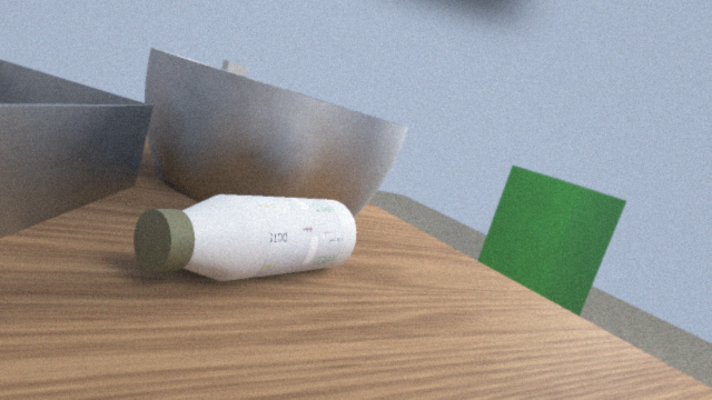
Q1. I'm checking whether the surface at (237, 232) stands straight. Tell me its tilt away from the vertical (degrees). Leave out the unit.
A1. 28

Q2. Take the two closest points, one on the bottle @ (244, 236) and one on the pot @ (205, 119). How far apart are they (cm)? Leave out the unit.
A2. 4.5

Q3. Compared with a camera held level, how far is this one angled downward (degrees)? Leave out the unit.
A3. 10

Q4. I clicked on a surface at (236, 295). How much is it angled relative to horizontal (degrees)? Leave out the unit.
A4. 0

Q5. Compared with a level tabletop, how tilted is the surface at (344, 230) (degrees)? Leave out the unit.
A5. 63

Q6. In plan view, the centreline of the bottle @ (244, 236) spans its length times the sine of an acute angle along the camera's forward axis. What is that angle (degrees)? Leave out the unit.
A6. 53

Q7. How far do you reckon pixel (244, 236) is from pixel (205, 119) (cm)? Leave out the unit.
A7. 15.6

